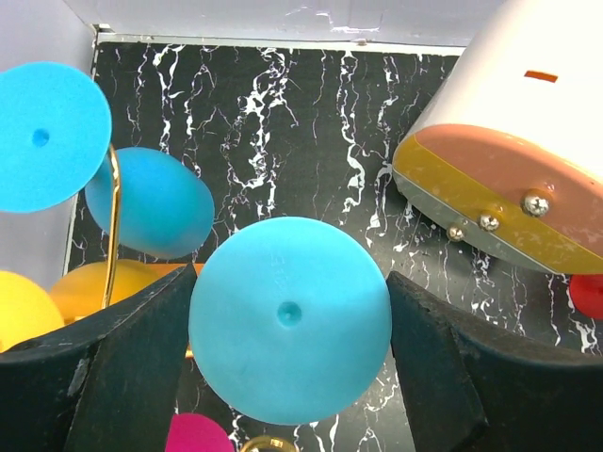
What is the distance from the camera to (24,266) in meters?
0.467

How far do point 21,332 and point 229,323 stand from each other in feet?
0.375

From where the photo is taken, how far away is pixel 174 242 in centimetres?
28.5

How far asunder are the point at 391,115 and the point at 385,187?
4.19 inches

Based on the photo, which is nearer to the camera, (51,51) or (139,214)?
(139,214)

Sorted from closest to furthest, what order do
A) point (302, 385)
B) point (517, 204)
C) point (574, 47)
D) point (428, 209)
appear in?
point (302, 385), point (574, 47), point (517, 204), point (428, 209)

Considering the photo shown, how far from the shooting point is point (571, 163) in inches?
9.92

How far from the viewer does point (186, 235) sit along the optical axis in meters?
0.289

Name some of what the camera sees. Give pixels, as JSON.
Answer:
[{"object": "gold wire", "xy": [114, 226]}]

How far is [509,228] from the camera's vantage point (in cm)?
36.7

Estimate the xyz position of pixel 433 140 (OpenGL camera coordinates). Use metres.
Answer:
(0.121, 0.076, -0.319)

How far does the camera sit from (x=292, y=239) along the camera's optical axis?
0.456 feet

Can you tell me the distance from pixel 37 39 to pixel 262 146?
320 mm

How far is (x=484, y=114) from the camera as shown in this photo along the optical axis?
280mm

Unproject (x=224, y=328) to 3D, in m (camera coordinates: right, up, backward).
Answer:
(-0.025, -0.036, -0.133)

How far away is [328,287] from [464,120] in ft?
0.732

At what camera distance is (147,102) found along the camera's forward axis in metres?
0.537

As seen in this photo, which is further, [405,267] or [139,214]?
[405,267]
